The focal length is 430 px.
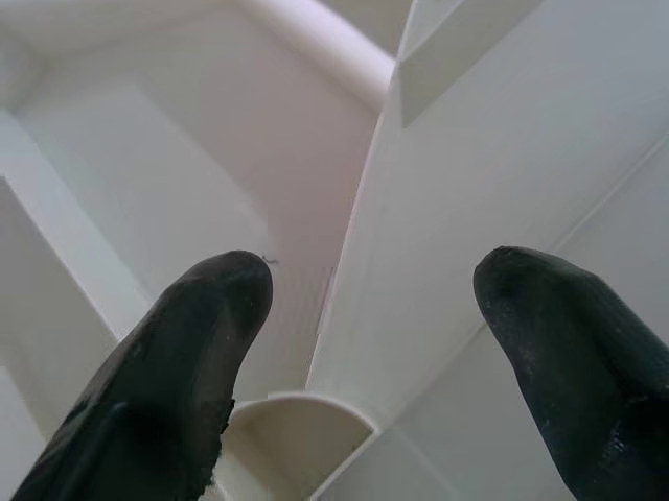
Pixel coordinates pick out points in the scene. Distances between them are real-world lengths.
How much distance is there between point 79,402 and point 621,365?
7.8 cm

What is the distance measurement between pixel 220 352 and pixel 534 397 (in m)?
0.060

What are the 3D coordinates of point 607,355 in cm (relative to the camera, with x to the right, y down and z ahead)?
(4.0, 1.5, 6.2)

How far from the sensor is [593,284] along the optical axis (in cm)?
7.2

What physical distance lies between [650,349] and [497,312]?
3.6 centimetres

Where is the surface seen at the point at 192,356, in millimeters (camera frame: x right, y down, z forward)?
(-22, 16, 65)

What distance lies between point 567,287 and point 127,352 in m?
0.072

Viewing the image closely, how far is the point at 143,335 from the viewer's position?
6.5cm

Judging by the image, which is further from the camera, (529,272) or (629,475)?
(529,272)

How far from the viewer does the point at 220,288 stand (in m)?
0.078

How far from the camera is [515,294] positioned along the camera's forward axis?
8.7 centimetres

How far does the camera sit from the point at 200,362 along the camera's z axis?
0.216 ft

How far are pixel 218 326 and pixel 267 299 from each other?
3.2 cm

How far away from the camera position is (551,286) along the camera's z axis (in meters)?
0.075

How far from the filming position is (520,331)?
86 mm

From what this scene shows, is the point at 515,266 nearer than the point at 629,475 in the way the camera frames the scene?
No

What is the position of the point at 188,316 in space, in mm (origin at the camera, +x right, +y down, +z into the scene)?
(-24, 11, 69)

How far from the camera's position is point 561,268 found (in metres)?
0.078

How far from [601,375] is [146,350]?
0.067 metres

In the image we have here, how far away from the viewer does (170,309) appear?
0.069 metres
